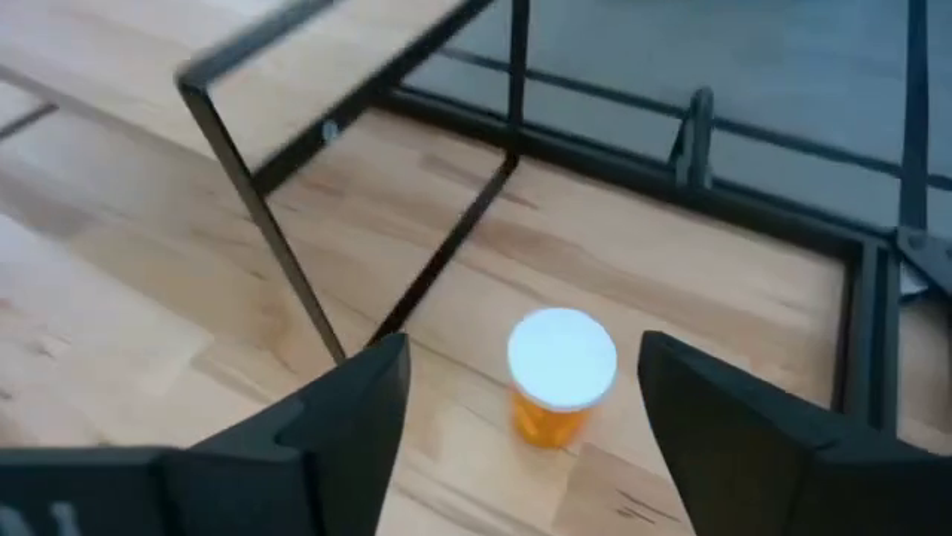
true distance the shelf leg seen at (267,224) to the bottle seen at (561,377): 12.4 cm
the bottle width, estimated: 4.1 cm
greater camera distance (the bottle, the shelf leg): the bottle
